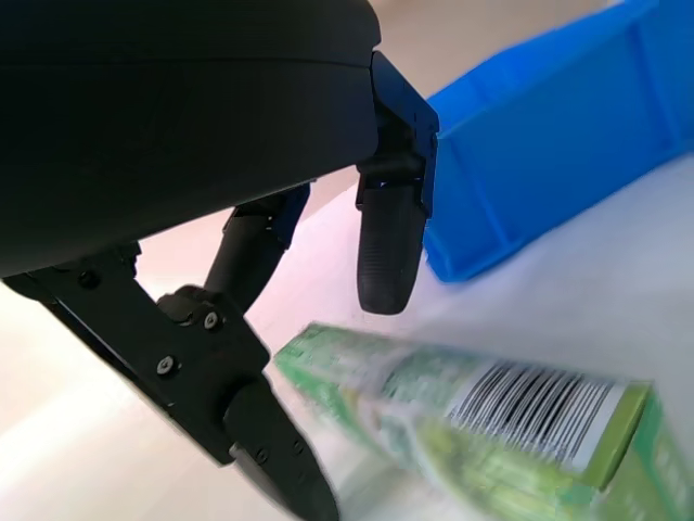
the spot at pixel (482,203) depth estimate: 21.9 cm.
the spot at pixel (487,140) depth estimate: 20.3 cm.
distance between the spot at pixel (612,39) and the spot at pixel (465,207): 10.0 cm.
Euclidean the spot at pixel (552,178)–the spot at pixel (487,140): 4.6 cm.
camera depth of the spot at pixel (612,39): 19.4 cm.
measured depth of the spot at pixel (576,62): 19.6 cm.
the spot at pixel (604,96) depth from viewpoint: 20.6 cm.
